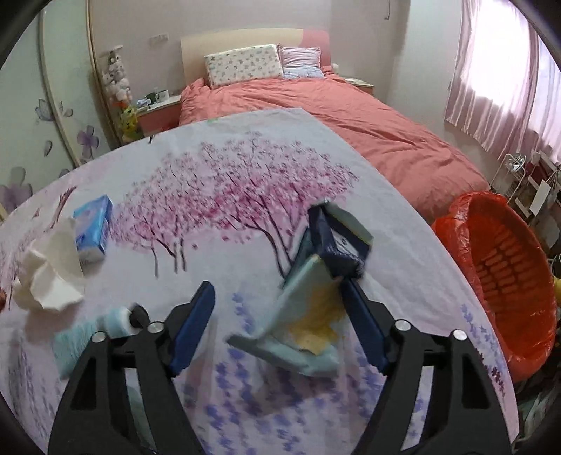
### The point at (343, 158) closer than the point at (157, 142)?
yep

### Tell me the distance from the viewpoint to the point at (440, 251). I need it in centimetres.
15.0 centimeters

### Not the pixel distance, the real one: how far is the point at (262, 337) from the point at (440, 251)? I need it in centimetres.
16.0 centimeters

